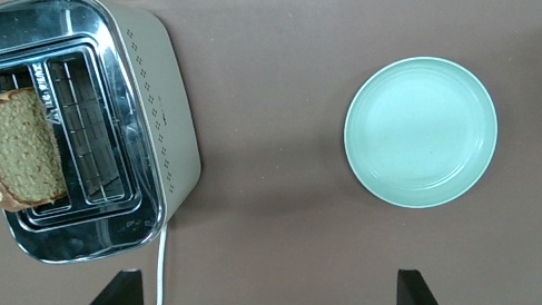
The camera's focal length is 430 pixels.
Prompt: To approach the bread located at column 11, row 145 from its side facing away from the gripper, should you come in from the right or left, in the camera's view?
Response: left

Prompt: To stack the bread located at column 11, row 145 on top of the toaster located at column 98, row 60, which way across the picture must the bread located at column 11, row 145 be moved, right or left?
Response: right

